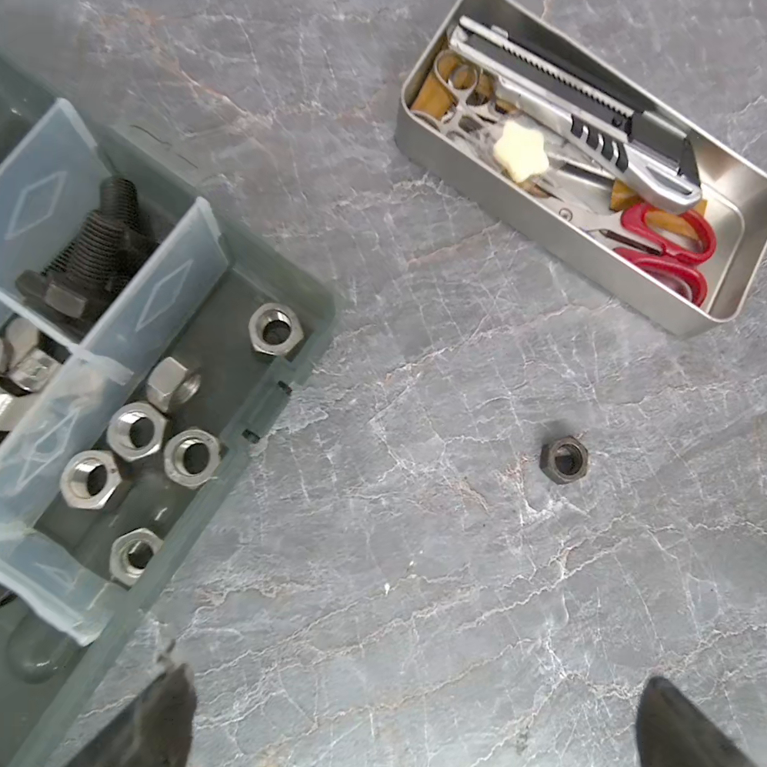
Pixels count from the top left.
Query: Given the wrist camera frame, should the end effector be moved up or down to point directly at the metal tin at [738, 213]?
Result: up
Query: How much more must the gripper move forward for its fingers to be level with the metal tin in centimeters?
Result: 24.6
Query: By how much, and which way, is the metal tin off to the side of the gripper in centimeters?
Result: right 19.0
Query: Is the black screw located at the right of the gripper, in this picture?
Result: no
Query: From the hand camera, give the black screw's vertical offset from the gripper centerline. Measure in centimeters.
Result: up 4.3
Query: In which direction and by how much should the end effector translate sideways to align with the black nut in centimeters?
Result: right 7.9
Query: How far past the fingertips, in the pointing direction, is the black screw in centimeters?
Result: 15.6
